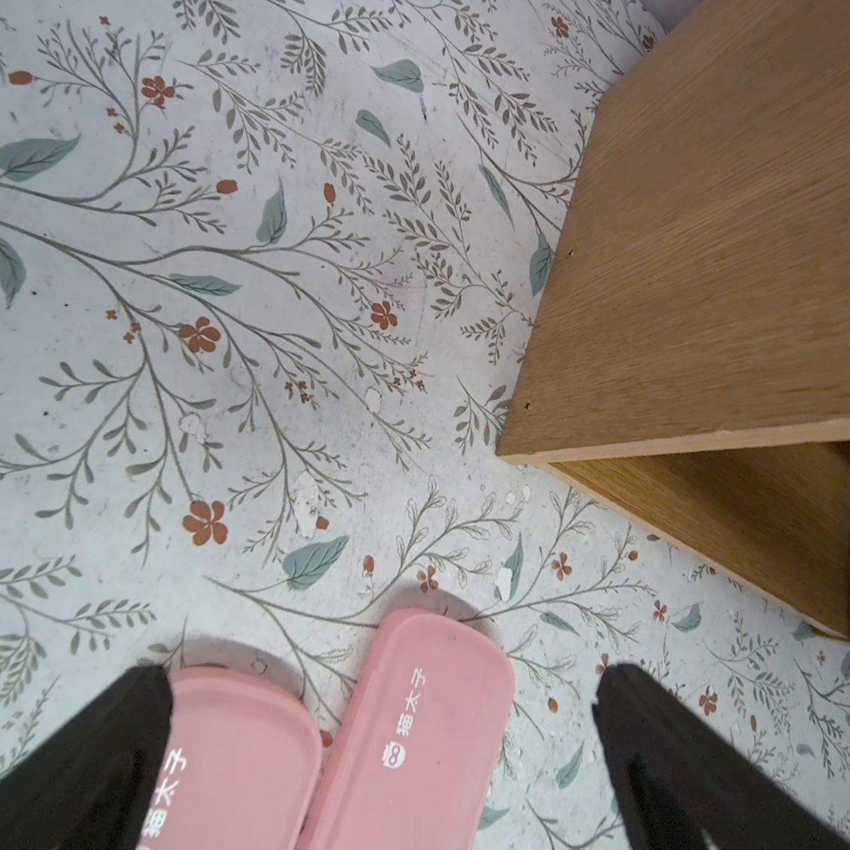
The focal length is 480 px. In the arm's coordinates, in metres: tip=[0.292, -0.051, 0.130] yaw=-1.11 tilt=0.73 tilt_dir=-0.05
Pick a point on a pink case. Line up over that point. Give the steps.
Pink case: pixel (408, 771)
Where the gripper would land: (284, 585)
Error right in the picture ~ 0.050 m
Error up in the picture ~ -0.072 m
Picture right, in the arm's axes = (cos(yaw), sin(yaw)) = (cos(-1.11), sin(-1.11)) = (0.445, -0.896)
Picture up, in the arm's axes = (-sin(yaw), cos(yaw)) = (0.896, 0.445)
Move = error right * picture right + error up * picture up = 0.050 * (0.445, -0.896) + (-0.072) * (0.896, 0.445) = (-0.042, -0.077) m
New position = tip + move = (0.292, -0.051) + (-0.042, -0.077) = (0.250, -0.128) m
Length of the move = sqrt((-0.042)**2 + (-0.077)**2) = 0.088 m
Lined up before moving (within 0.02 m)? 0.088 >= 0.02, so no
